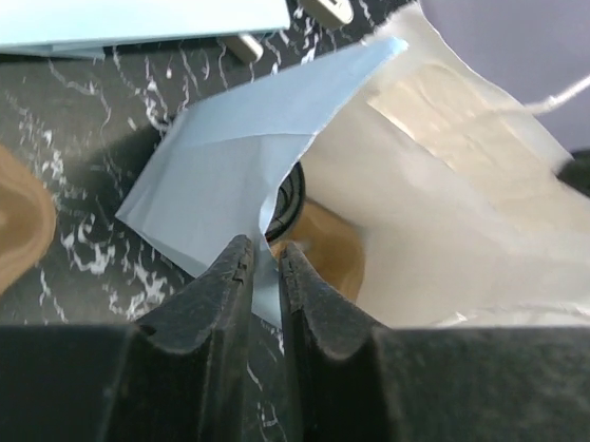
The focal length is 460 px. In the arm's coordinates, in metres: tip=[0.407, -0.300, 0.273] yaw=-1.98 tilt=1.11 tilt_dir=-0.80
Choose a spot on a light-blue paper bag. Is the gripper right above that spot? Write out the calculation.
Light-blue paper bag: pixel (200, 199)
Spot straight below the gripper: (64, 242)
Error right in the image ≈ 0.016 m
Error up in the image ≈ 0.021 m
Image right, in the arm's axes = (cos(yaw), sin(yaw)) = (cos(-1.98), sin(-1.98)) = (-0.398, -0.917)
Image up, in the arm's axes = (-sin(yaw), cos(yaw)) = (0.917, -0.398)
Move = error right × image right + error up × image up = 0.016 × (-0.398, -0.917) + 0.021 × (0.917, -0.398) = (0.013, -0.023) m
New position = tip + move = (0.407, -0.300) + (0.013, -0.023) = (0.420, -0.323) m
Distance to move = √(0.013² + (-0.023)²) = 0.026 m
Lined up (within 0.02 m)? 0.026 ≥ 0.02, so no
